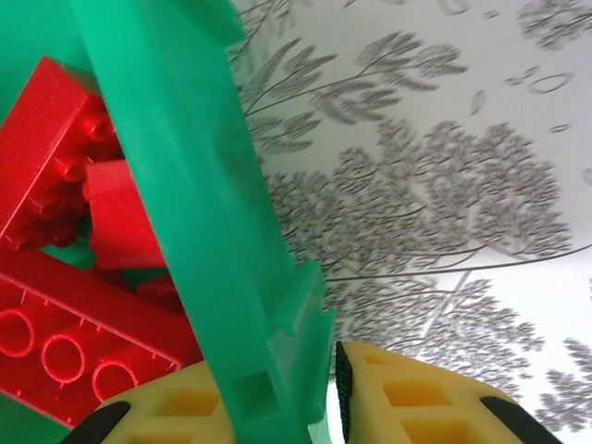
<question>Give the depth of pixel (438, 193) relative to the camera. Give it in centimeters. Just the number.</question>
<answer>12</answer>
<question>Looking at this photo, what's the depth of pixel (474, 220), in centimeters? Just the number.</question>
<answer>12</answer>
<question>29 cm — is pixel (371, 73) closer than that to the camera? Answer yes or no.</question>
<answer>Yes</answer>
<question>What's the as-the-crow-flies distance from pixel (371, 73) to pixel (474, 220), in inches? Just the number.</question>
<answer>2</answer>
